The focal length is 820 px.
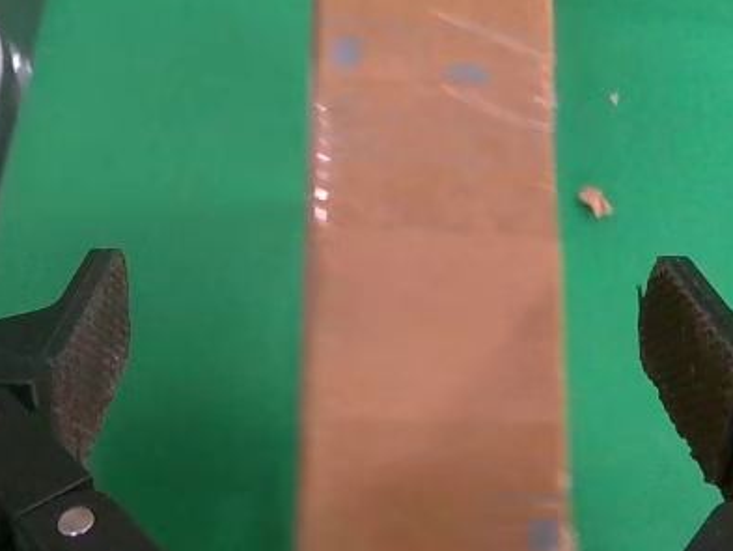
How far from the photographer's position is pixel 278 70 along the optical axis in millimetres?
446

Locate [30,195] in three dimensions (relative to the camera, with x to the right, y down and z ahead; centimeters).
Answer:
(-18.2, -4.4, 43.2)

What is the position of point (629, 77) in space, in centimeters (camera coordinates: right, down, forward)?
(14.5, -11.0, 45.0)

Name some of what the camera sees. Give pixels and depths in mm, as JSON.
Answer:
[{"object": "cardboard box", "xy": [435, 148], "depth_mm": 210}]

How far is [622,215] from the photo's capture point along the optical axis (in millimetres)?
434

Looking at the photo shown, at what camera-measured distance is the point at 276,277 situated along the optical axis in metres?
0.422

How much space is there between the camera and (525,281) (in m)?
0.205

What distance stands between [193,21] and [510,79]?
0.952ft

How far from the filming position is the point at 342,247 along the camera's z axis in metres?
0.207

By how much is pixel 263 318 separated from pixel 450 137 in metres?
0.228

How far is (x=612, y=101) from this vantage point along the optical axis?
447 millimetres

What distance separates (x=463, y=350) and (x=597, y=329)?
0.782 feet

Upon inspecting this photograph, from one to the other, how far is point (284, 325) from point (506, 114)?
0.757 feet

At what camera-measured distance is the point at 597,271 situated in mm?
428

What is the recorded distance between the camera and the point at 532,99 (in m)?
0.212
